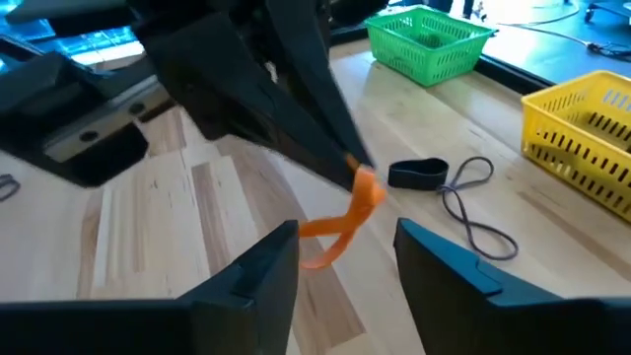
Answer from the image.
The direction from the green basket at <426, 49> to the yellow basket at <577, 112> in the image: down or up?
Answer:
down
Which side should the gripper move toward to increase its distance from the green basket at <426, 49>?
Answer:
left
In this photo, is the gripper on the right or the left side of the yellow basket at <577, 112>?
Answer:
left
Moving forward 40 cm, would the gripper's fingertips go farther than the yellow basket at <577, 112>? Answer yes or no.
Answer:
yes
